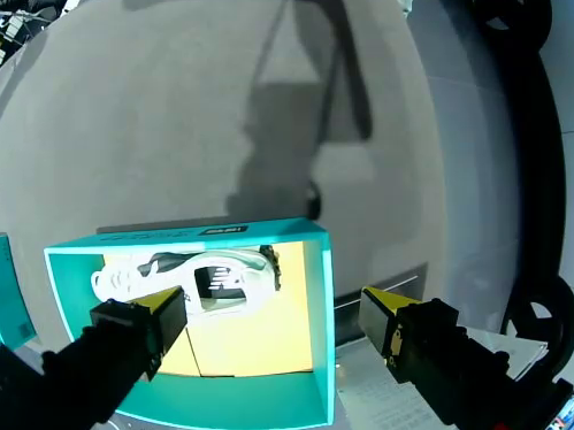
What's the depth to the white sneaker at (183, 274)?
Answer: around 26.2 cm
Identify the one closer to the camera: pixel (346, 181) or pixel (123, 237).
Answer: pixel (123, 237)
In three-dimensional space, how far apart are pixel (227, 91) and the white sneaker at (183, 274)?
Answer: around 27.5 cm
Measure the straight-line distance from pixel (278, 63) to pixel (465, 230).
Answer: around 47.2 cm
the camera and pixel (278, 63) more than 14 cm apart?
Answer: yes
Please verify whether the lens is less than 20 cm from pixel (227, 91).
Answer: no
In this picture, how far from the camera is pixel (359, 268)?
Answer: around 38.1 cm
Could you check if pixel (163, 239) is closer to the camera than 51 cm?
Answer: yes
